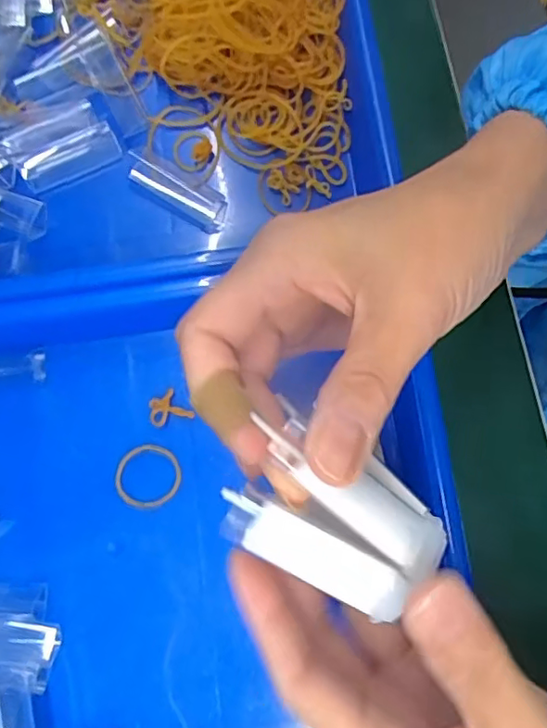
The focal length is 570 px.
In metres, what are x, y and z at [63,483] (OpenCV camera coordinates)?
(-0.107, 0.061, 0.288)

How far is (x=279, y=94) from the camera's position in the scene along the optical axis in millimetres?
314

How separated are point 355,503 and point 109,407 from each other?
166mm

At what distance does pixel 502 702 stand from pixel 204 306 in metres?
0.144

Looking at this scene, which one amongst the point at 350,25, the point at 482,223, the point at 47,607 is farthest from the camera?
the point at 350,25

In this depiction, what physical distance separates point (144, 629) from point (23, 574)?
65 millimetres

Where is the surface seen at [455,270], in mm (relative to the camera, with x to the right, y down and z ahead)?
(57, -29, 178)

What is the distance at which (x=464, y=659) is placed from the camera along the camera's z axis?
161 millimetres

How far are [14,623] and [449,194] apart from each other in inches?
10.52

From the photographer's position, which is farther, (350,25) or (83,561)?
(350,25)

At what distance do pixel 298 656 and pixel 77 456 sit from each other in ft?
0.502

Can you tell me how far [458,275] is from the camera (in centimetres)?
17.8

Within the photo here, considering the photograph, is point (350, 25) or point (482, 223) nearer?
point (482, 223)

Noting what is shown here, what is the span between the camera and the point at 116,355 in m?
0.293

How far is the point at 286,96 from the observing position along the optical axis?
0.317m

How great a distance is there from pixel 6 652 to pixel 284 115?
0.990 feet

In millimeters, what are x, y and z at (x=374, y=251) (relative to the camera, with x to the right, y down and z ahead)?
(32, -36, 180)

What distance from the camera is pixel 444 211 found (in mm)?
182

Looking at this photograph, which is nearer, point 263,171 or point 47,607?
point 47,607

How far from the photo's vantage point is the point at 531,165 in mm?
195

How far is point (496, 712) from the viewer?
159mm

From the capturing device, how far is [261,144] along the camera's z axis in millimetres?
315

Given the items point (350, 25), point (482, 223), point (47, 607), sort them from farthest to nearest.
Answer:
point (350, 25)
point (47, 607)
point (482, 223)
